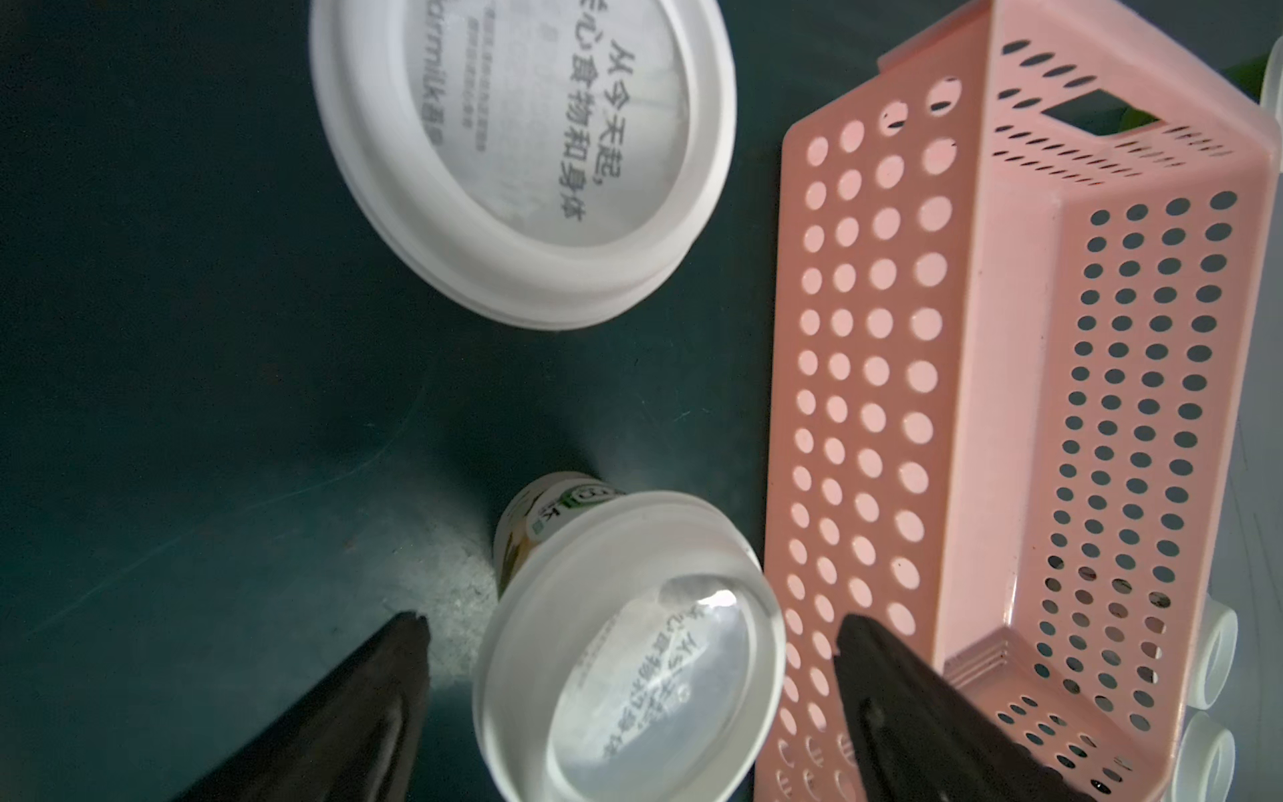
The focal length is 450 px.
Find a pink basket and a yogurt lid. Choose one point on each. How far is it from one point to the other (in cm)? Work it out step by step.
Pink basket: at (1022, 269), depth ≈ 26.9 cm
Yogurt lid: at (532, 126), depth ≈ 8.0 cm
Offset across the image ≈ 25.2 cm
Depth offset = 26.9 - 8.0 = 18.9 cm
Straight-line distance = √(offset across the image² + depth offset²) = √(25.2² + 18.9²) = 31.5 cm
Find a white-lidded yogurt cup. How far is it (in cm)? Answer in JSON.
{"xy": [630, 672], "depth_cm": 8.9}
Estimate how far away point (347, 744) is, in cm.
7.5
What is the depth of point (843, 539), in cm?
16.1
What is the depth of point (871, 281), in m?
0.14
